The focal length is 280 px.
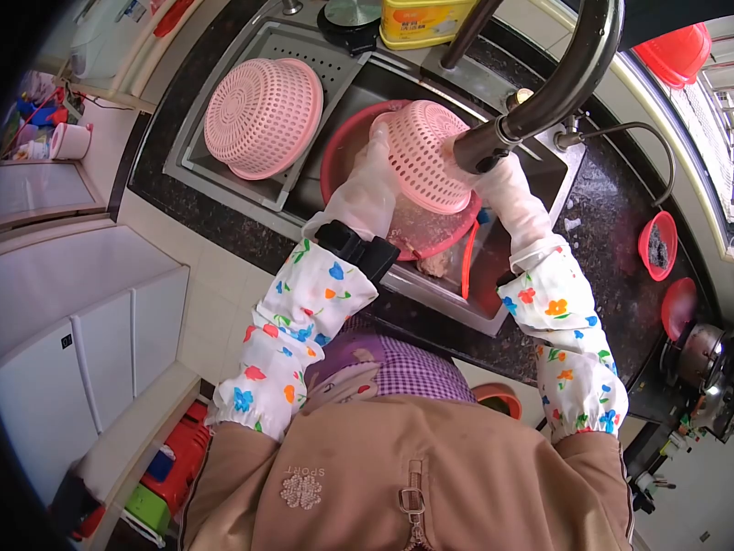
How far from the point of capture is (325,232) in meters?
0.327

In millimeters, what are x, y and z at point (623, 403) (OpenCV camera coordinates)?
(288, 153, 196)

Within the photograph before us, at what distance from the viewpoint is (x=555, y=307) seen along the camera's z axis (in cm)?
27.6

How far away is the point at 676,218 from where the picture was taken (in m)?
0.357

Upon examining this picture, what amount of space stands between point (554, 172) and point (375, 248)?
0.422m

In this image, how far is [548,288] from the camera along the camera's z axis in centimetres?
27.8

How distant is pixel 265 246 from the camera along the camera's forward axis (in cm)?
46.3

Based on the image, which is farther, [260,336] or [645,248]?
[645,248]

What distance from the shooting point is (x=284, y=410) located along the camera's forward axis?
0.734 ft

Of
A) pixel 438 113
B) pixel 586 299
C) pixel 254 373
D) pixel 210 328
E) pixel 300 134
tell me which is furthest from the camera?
pixel 210 328

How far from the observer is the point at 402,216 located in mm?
537

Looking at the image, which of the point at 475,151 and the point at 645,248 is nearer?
the point at 475,151

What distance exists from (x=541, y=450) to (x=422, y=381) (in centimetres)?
18.7

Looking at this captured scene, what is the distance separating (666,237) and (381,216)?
72.7cm

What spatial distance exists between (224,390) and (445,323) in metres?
0.386

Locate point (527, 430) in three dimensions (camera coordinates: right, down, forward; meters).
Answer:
(0.151, 0.155, 0.212)

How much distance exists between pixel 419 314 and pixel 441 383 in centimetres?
15.2

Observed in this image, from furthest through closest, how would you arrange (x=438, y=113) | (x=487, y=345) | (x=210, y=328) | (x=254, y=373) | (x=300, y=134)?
(x=210, y=328)
(x=487, y=345)
(x=300, y=134)
(x=438, y=113)
(x=254, y=373)

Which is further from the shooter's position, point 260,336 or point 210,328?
point 210,328

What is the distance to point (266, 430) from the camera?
0.662 ft

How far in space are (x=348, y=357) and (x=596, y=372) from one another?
0.352m

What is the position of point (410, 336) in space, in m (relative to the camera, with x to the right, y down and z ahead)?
(0.079, 0.112, 0.502)

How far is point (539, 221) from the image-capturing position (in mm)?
287
